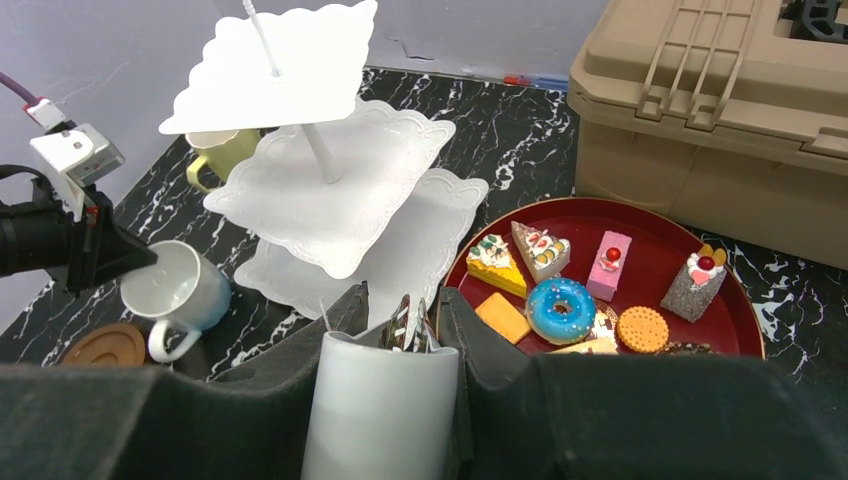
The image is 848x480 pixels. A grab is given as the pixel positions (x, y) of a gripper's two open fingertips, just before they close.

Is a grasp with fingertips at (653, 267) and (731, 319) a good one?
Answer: Yes

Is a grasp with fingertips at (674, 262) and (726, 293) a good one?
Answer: Yes

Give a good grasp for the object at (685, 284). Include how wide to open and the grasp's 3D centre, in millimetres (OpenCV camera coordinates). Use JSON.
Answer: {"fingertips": [[665, 270], [725, 299]], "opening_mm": 56, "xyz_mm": [262, 39, 418]}

